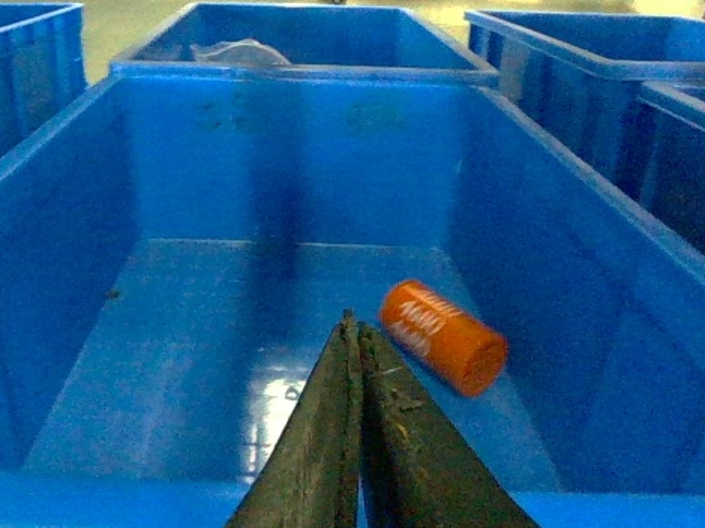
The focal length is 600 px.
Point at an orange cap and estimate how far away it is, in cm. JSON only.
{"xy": [440, 335], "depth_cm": 39.1}
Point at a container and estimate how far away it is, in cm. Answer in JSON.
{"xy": [573, 69], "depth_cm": 61.3}
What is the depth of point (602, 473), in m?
0.291
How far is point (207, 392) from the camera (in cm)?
40.3
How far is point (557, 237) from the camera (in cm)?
34.9
